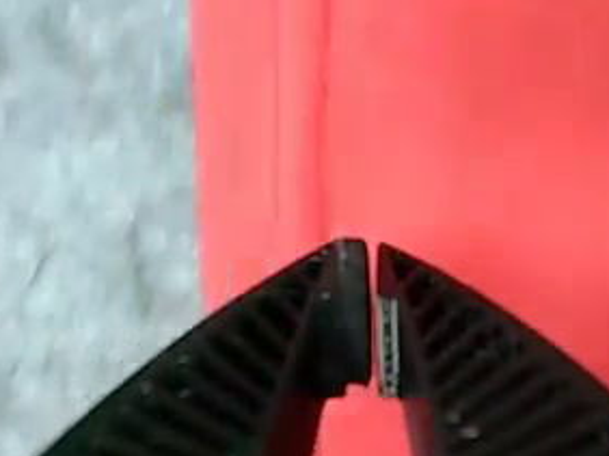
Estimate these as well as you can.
### How far from the camera would you say the spot at (39, 119) is?
0.158 metres

### I'd like the distance from the camera to the spot at (467, 68).
0.142 metres

### The spot at (491, 109) further away than the spot at (279, 338)? Yes or no?
yes

### Which is closer to where the photo was taken from, the spot at (445, 312) or the spot at (517, 435)?
the spot at (517, 435)

### distance the spot at (279, 338) and the spot at (467, 68)
0.053 metres

### I want to know how far the spot at (316, 169) is from the camera.
0.150 metres

### Length of the straight line joining the spot at (517, 435) and the spot at (316, 169)?
0.064 metres

### Calculate the distance from the spot at (445, 312) to the spot at (39, 119).
0.076 metres

